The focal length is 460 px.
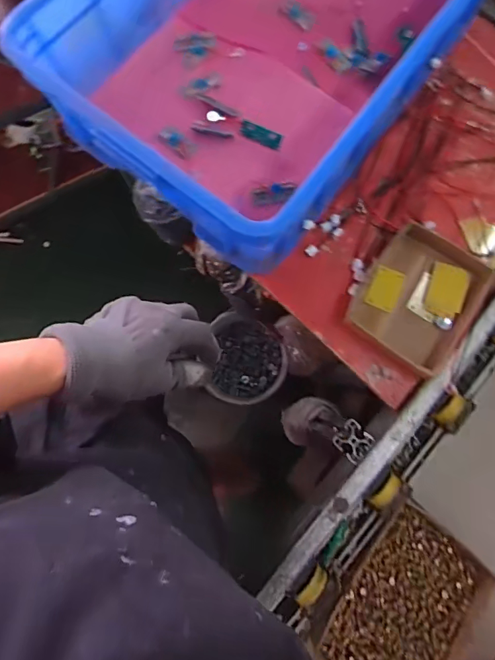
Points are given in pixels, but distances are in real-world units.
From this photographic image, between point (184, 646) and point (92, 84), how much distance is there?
0.712 m

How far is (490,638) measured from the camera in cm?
73.1

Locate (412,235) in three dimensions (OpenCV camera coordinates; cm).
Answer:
(23.8, -14.2, 64.7)

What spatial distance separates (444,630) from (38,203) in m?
1.301

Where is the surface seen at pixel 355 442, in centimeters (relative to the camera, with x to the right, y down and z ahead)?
(14.3, 13.9, 64.9)

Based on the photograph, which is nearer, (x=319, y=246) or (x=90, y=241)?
(x=319, y=246)

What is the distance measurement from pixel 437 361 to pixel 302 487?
2.048 feet

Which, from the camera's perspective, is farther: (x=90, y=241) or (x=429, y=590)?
(x=90, y=241)

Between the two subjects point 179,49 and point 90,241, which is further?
point 90,241

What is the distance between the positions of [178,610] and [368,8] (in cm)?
81.9

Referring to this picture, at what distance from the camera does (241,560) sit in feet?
3.858

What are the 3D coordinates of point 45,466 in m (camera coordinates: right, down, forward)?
(-0.150, 0.095, 0.364)

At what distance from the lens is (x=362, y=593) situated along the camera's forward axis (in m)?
0.661

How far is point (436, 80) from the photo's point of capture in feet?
2.201

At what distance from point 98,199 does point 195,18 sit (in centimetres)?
71.5

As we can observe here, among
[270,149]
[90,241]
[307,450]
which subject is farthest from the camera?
[90,241]

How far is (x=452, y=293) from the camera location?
0.655 m

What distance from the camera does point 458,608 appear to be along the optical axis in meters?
0.672

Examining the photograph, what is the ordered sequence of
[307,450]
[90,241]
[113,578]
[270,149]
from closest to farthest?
[113,578] < [270,149] < [307,450] < [90,241]

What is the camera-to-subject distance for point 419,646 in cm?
66.9

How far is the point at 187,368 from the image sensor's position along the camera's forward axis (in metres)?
0.388

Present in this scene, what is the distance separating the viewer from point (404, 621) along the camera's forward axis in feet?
2.207

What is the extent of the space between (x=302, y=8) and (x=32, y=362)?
0.705 m
